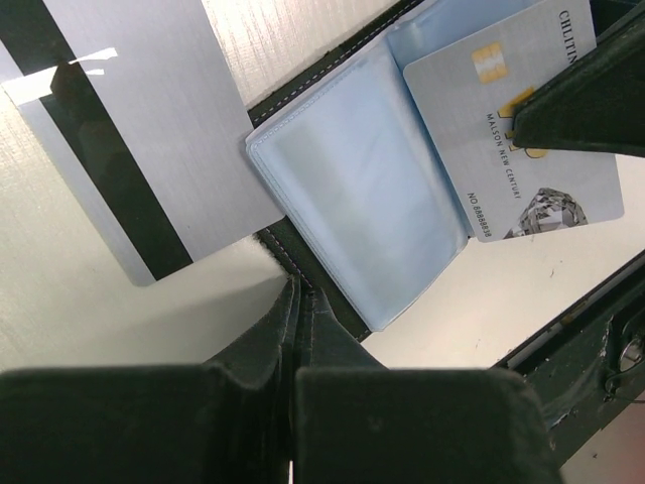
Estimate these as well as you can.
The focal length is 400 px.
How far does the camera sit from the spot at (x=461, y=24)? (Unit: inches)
5.1 inches
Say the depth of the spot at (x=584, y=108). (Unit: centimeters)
11.9 centimeters
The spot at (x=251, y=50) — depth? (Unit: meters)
0.122 meters
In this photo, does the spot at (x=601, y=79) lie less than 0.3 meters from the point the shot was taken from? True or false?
true
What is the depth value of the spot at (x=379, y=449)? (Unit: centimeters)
3.0 centimeters
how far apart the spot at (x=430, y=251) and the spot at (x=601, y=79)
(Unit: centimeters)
8.3 centimeters
